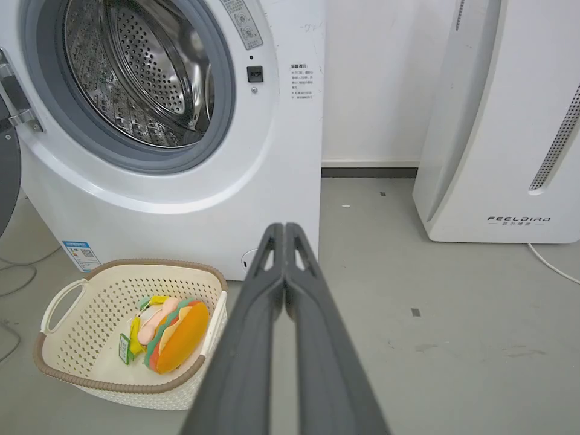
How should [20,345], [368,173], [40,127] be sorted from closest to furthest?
[40,127]
[20,345]
[368,173]

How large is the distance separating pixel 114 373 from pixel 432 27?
108.7 centimetres

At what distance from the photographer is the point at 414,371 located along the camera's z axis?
0.563m

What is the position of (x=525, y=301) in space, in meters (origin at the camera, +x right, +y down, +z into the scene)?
(0.519, 0.186, 0.664)

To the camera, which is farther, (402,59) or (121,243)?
(402,59)

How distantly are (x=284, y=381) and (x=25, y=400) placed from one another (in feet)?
1.651

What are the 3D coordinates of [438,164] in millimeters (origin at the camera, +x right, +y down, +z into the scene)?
(357, -129, 730)

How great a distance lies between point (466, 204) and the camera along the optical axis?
27.83 inches

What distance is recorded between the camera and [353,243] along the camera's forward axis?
0.835m

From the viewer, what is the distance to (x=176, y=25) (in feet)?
2.309

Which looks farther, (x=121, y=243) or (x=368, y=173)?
(x=368, y=173)

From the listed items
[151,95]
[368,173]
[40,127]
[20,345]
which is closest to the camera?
[40,127]

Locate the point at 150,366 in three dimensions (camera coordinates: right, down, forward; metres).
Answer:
(-0.250, 0.267, 0.522)

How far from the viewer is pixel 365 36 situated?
791 mm

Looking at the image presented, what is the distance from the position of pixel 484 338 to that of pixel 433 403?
18.6 cm

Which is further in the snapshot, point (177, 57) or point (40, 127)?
point (177, 57)

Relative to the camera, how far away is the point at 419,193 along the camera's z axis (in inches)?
34.42

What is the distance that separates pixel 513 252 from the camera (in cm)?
77.5

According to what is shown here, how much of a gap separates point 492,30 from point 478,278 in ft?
1.708

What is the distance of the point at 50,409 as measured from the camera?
52.4 cm

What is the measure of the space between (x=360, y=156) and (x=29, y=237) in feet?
3.690

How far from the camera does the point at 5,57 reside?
0.431 m

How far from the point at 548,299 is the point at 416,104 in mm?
600
